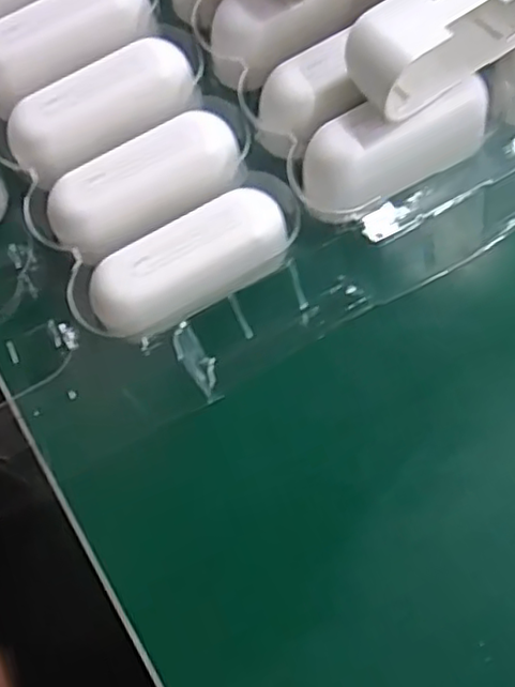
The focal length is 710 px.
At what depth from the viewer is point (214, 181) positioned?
216 millimetres

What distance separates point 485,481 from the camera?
215mm

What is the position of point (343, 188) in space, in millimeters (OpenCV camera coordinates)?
(27, -48, 218)

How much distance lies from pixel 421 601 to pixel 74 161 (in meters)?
0.17

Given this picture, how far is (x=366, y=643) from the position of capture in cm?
20.8

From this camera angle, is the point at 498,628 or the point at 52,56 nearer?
the point at 498,628

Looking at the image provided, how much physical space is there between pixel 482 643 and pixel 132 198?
167 mm

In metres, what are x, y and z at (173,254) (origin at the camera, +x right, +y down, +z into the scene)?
(-0.024, -0.026, 0.208)

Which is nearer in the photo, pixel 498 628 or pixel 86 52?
pixel 498 628

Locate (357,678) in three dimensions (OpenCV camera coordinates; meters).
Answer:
(0.029, 0.097, 0.206)

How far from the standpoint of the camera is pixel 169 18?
0.23 m

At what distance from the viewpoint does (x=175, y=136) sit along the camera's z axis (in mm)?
220

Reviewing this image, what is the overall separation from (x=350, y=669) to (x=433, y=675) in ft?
0.08

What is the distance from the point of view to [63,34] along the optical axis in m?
0.23

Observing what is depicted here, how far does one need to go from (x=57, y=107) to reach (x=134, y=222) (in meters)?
0.05

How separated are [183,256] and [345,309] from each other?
5.6cm

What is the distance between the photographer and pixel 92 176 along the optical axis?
0.710ft

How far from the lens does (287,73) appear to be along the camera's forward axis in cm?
22.1

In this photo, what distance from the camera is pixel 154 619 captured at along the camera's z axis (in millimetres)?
214

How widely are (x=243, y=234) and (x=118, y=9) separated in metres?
0.09
